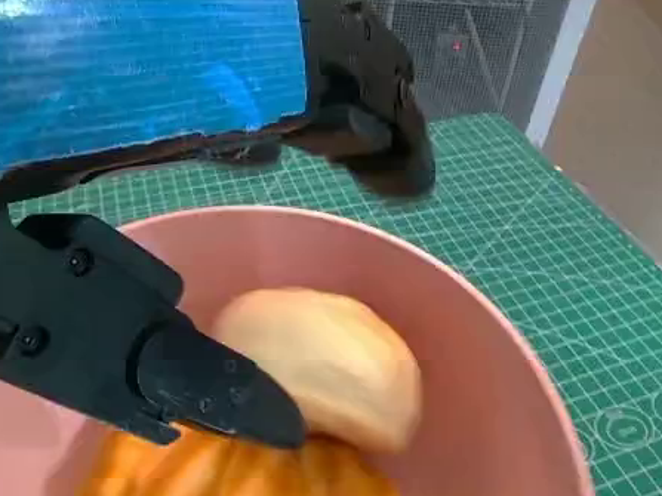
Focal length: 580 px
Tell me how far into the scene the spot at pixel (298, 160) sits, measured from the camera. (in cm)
41.0 centimetres.
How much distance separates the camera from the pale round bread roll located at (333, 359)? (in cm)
20.1 centimetres.
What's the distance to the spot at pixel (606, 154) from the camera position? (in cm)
158.7 centimetres.
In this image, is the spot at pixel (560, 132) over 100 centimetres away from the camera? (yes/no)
Yes.
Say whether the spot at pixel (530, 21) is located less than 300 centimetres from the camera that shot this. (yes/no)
Yes.
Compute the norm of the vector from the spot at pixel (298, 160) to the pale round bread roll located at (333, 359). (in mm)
233 millimetres.
